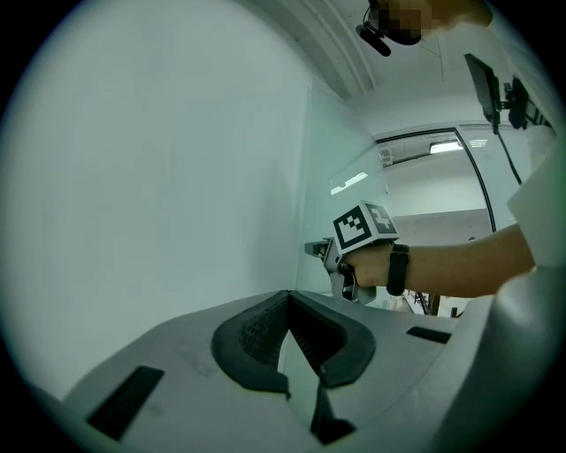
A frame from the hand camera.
**If you stretched a string from the spot at [407, 195] straight to the spot at [400, 162], how long would it be?**
0.84 m

**What depth does the camera see the spot at [407, 195] at?**
2.17 m

**So is the spot at [396, 194] further from the camera than 4 m, would you say?**
no

